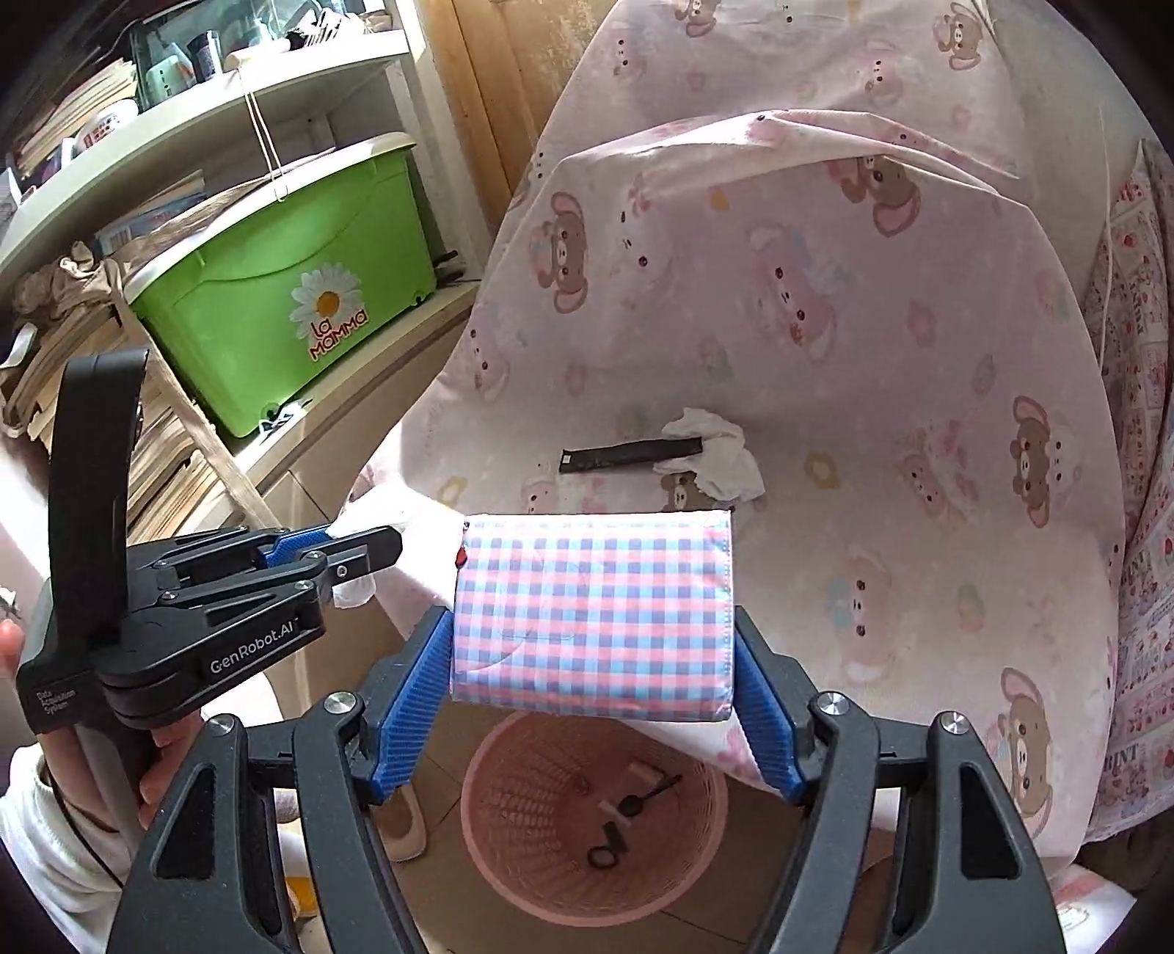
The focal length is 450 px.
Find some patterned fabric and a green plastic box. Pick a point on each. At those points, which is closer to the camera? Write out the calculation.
Patterned fabric: at (577, 614), depth ≈ 10.2 cm
Green plastic box: at (271, 293), depth ≈ 40.1 cm
Comparison: 10.2 < 40.1
Answer: patterned fabric
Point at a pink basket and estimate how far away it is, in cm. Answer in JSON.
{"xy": [540, 776], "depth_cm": 46.1}
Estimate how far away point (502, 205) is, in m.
0.681
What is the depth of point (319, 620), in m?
0.122
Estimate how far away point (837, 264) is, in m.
0.202
